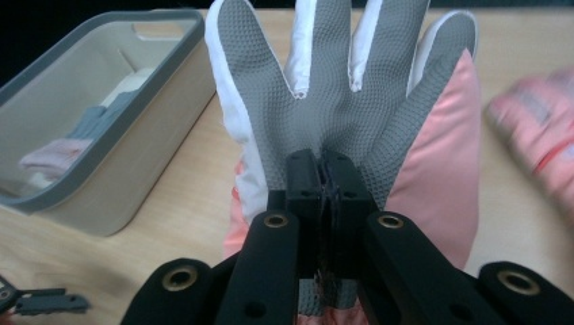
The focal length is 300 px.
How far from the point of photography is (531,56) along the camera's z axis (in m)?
0.312

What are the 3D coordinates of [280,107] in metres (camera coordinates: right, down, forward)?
(-0.002, -0.023, 0.123)

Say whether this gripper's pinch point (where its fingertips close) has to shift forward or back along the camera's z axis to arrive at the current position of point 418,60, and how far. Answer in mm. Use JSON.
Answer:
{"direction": "forward", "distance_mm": 26}

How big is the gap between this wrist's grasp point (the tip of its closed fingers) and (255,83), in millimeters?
44

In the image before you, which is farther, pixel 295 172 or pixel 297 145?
pixel 297 145

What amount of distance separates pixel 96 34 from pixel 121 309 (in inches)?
14.16

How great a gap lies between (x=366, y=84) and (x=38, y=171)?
12.96 inches

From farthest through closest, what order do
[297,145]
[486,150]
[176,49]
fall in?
[176,49]
[486,150]
[297,145]

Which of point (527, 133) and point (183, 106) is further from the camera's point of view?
point (183, 106)

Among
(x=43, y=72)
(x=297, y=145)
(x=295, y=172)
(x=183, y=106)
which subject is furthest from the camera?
(x=43, y=72)

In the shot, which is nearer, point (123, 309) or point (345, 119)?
point (345, 119)

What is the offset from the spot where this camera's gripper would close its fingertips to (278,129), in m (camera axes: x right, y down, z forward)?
(-0.012, -0.020, 0.009)

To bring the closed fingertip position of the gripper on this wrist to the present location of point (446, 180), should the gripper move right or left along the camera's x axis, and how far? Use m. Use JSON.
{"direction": "right", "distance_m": 0.054}

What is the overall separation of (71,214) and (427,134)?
0.269 m

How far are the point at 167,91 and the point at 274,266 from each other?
0.927 feet

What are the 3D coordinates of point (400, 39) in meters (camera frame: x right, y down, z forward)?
(0.052, -0.056, 0.134)

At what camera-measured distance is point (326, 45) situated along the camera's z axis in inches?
5.46

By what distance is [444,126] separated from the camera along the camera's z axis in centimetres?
11.2

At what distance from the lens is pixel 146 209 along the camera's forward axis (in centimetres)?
29.7

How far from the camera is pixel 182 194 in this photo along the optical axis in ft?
0.980

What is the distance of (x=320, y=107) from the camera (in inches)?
5.21

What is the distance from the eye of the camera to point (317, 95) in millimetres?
134

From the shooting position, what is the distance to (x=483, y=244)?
0.214 m

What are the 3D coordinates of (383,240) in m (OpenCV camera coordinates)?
(0.021, 0.017, 0.065)

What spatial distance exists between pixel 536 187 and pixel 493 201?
0.036 metres

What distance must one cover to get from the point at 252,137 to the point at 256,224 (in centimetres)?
4.9

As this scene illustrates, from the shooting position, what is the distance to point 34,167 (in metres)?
0.291
